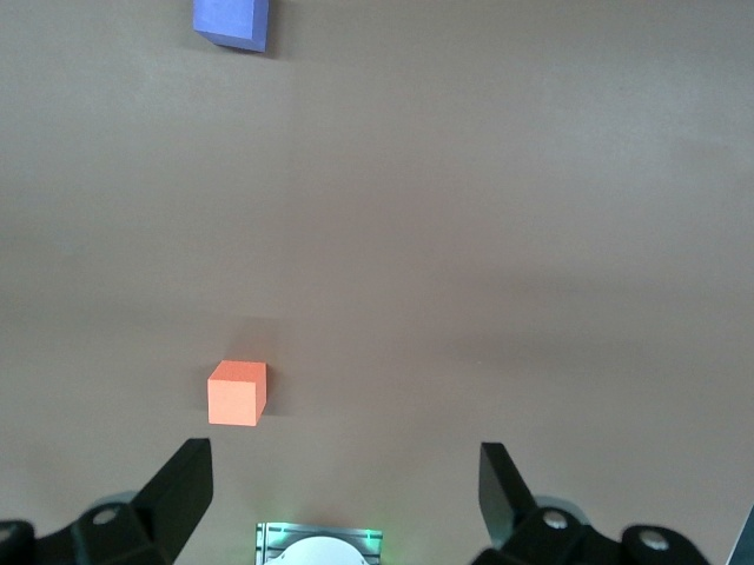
Question: Do I correct left or right to get aligned with the orange block? Answer in a sentence.
Answer: Relative to the end effector, the orange block falls on the left.

Question: So how far away from us is the orange block in this picture? Answer in a sentence.
Answer: The image puts the orange block at a depth of 57.1 cm.

